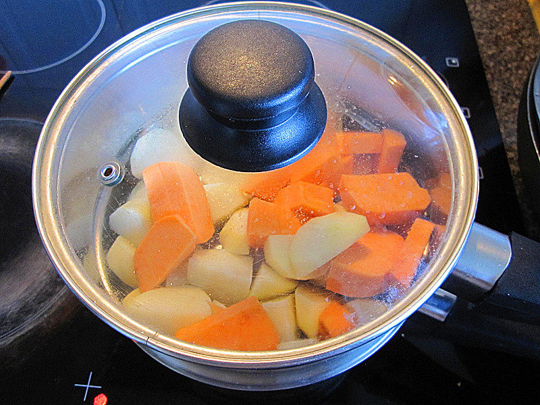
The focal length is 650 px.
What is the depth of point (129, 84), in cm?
35.4
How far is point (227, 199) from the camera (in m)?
0.310
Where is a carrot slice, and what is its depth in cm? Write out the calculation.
Position in the image: (235, 329)
Endpoints: (175, 335), (274, 327)
Apparent span = sqrt((274 - 175)^2 + (335 - 327)^2) = 99 px
Actual span ≈ 4.5 cm
Depth = focal length * actual span / apparent span = 650 * 4.5 / 99 = 29.5 cm
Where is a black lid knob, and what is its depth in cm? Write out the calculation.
Position in the image: (251, 96)
Endpoints: (244, 21), (259, 171)
Apparent span = sqrt((259 - 244)^2 + (171 - 21)^2) = 151 px
Actual span ≈ 6.2 cm
Depth = focal length * actual span / apparent span = 650 * 6.2 / 151 = 26.7 cm
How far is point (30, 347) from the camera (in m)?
0.359
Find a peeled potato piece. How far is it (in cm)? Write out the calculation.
Position in the image: (169, 307)
Endpoints: (125, 310), (209, 305)
Apparent span = sqrt((209 - 125)^2 + (310 - 305)^2) = 84 px
Actual span ≈ 3.9 cm
Depth = focal length * actual span / apparent span = 650 * 3.9 / 84 = 30.2 cm
